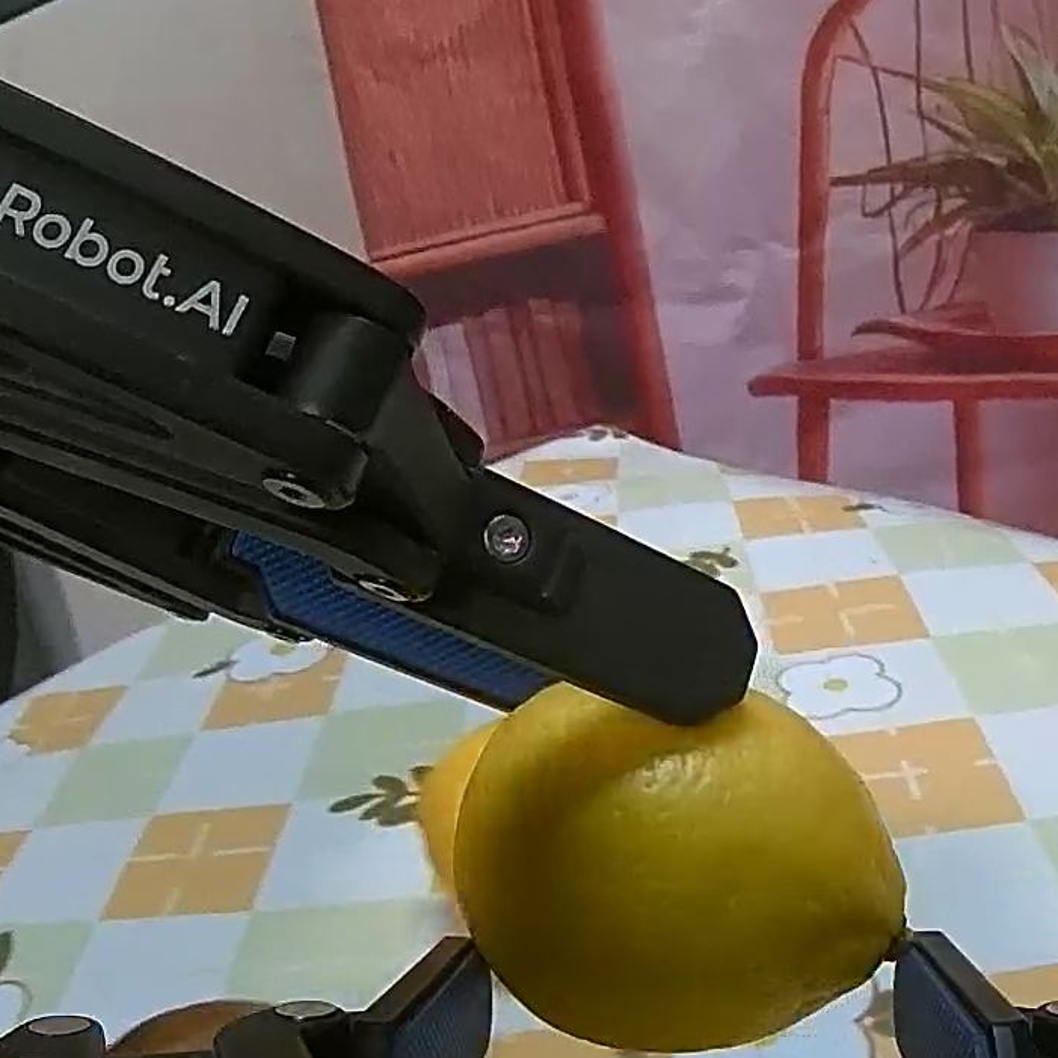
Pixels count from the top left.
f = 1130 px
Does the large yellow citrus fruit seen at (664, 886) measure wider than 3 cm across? Yep
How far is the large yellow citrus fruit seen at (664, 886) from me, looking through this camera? Roughly 12.7 cm
